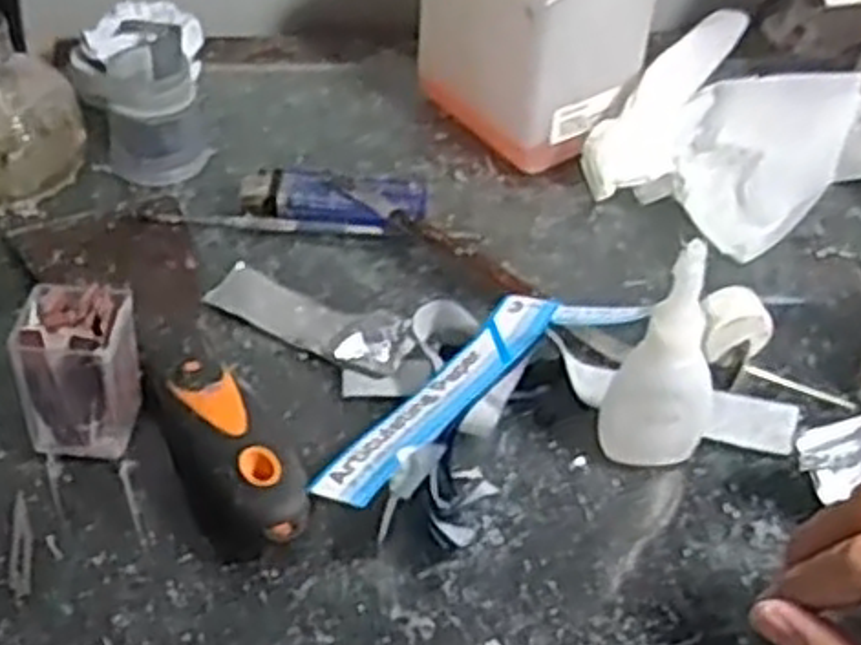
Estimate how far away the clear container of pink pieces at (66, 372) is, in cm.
38.8
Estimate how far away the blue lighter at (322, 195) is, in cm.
49.8
